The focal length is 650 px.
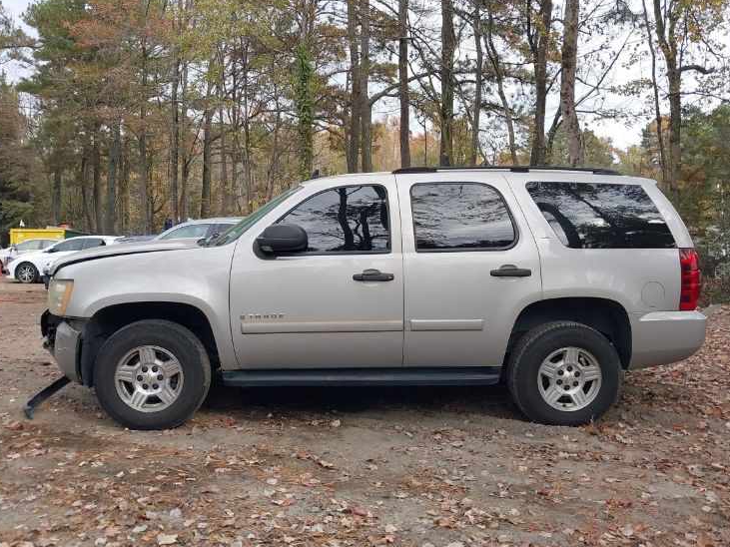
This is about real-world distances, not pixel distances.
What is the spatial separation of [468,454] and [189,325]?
7.54ft

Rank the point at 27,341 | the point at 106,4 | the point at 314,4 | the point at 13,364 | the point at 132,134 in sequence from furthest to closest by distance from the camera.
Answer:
1. the point at 132,134
2. the point at 106,4
3. the point at 314,4
4. the point at 27,341
5. the point at 13,364

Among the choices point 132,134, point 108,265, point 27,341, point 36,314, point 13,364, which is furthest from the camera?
point 132,134

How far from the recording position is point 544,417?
4.97 m

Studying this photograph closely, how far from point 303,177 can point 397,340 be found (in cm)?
1437

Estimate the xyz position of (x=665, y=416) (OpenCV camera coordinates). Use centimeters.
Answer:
(245, 117, 540)

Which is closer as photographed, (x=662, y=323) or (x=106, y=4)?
(x=662, y=323)

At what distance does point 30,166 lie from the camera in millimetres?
44472

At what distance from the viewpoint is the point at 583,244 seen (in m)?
5.02

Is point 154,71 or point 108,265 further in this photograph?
point 154,71

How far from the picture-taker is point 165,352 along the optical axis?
4.71 metres

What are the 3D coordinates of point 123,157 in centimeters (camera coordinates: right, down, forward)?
(-1575, -758, 4199)

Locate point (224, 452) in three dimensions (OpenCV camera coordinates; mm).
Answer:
(-941, 1197, 4330)

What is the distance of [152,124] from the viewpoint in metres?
29.0

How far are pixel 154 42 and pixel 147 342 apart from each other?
25711 millimetres

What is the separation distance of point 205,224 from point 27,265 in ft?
25.9

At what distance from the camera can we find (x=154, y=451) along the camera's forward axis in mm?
4299

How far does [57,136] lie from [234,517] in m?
40.1

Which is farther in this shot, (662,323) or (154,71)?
(154,71)

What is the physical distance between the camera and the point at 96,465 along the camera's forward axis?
404 cm

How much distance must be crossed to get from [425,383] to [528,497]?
4.25 ft

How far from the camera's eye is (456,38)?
70.5 ft

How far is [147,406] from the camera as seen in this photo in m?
4.73
